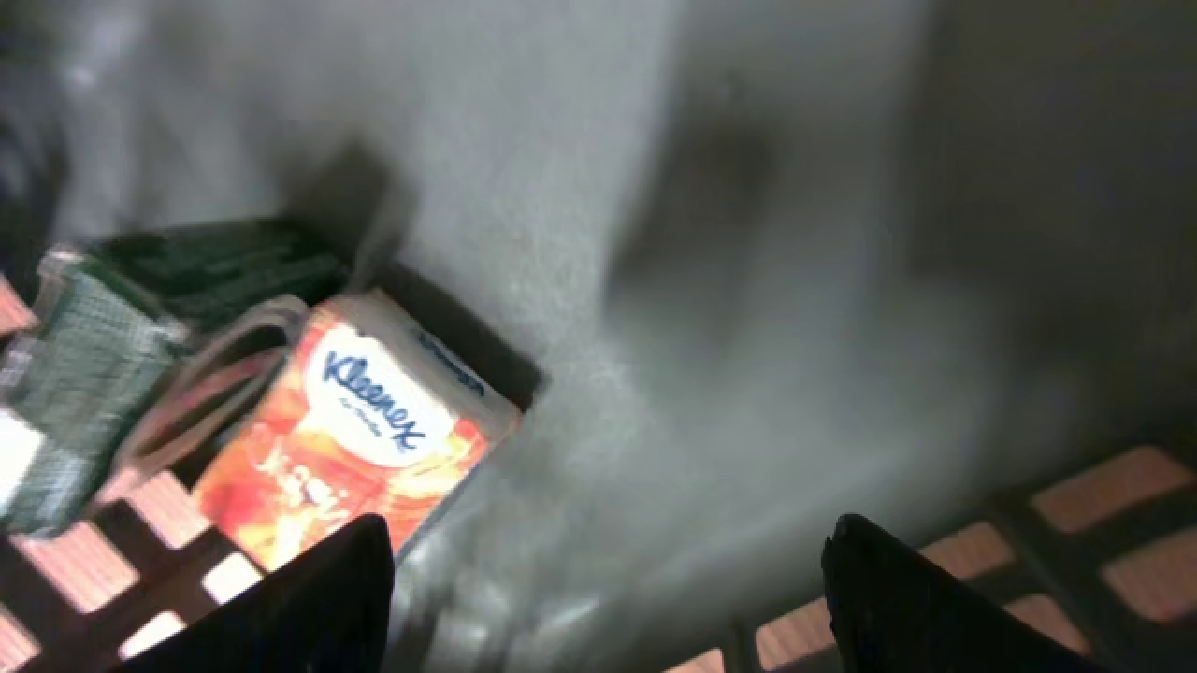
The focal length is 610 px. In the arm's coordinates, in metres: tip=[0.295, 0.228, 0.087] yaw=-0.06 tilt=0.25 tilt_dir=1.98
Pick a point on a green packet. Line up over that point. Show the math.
Green packet: at (143, 290)
Going straight down, the gripper lands at: (628, 405)
Gap right in the picture ≈ -0.080 m
Gap up in the picture ≈ 0.037 m
Picture right, in the arm's axes = (cos(yaw), sin(yaw)) = (cos(-0.06), sin(-0.06)) = (0.998, -0.060)
Picture up, in the arm's axes = (-sin(yaw), cos(yaw)) = (0.060, 0.998)
Move = gap right · picture right + gap up · picture up = -0.080 · (0.998, -0.060) + 0.037 · (0.060, 0.998) = (-0.078, 0.042) m
New position = tip + move = (0.295, 0.228) + (-0.078, 0.042) = (0.217, 0.270) m
Length of the move = √((-0.078)² + 0.042²) = 0.089 m
Lined up before moving (within 0.02 m)? 0.089 ≥ 0.02, so no
